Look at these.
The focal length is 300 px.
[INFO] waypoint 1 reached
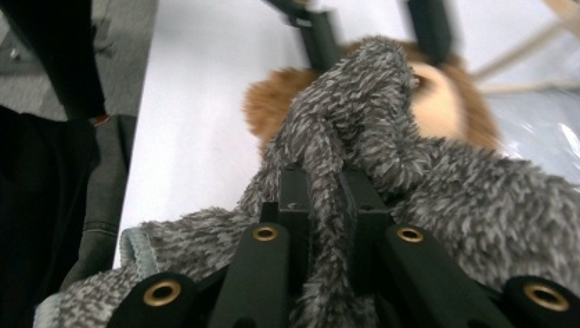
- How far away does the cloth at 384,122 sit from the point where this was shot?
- ~3.6 in
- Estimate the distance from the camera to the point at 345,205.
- ~3.1 in
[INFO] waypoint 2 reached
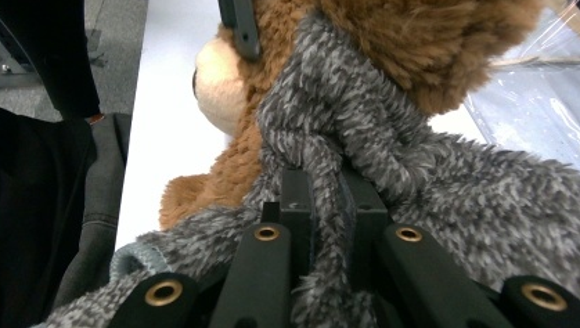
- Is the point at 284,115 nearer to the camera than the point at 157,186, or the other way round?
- the point at 284,115
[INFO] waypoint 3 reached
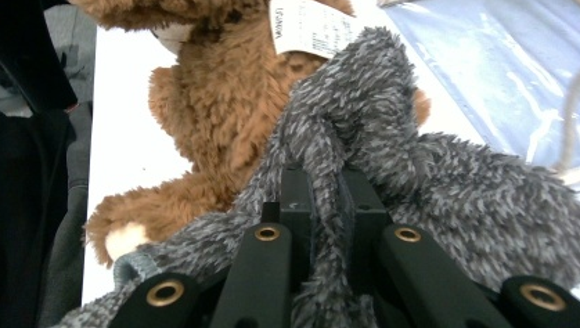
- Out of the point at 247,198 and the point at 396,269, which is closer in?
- the point at 396,269
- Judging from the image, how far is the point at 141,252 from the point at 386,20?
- ~13.0 in
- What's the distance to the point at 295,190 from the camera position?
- ~3.2 in
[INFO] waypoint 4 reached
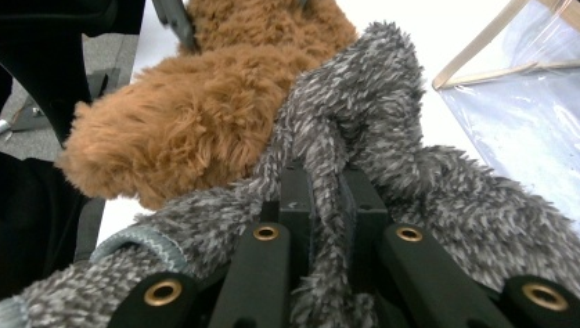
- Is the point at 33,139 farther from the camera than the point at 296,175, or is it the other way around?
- the point at 33,139
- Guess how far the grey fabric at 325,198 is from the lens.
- ~3.4 in
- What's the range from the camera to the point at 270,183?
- ~3.8 in
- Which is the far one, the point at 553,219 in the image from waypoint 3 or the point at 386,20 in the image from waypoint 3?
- the point at 386,20 in the image from waypoint 3
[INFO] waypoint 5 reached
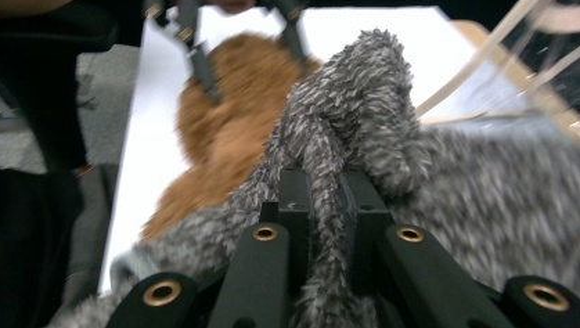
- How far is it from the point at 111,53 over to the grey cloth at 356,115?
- ~67.4 in
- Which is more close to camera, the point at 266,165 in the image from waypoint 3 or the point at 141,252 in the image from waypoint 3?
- the point at 141,252 in the image from waypoint 3
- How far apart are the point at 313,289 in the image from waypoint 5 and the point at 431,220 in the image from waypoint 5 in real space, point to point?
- ~1.6 in
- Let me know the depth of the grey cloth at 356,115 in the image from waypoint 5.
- ~3.6 in
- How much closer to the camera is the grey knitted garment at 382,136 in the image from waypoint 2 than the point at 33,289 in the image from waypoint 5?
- 6.7 in
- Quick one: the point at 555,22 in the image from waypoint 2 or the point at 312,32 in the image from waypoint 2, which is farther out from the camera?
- the point at 555,22 in the image from waypoint 2
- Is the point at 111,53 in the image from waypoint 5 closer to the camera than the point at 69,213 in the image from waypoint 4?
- nope
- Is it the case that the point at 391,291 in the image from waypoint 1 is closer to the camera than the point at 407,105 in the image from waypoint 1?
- yep
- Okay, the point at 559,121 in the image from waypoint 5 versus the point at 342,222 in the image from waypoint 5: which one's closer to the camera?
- the point at 342,222 in the image from waypoint 5
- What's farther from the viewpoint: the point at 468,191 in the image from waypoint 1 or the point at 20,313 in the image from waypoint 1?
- the point at 20,313 in the image from waypoint 1
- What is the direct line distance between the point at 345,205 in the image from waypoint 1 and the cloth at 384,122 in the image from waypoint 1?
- ~1.2 in
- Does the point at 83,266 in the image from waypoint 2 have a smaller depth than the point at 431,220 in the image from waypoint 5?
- nope
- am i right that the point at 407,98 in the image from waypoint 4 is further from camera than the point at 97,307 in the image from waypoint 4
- yep
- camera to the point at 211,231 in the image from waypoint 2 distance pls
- ~3.4 in
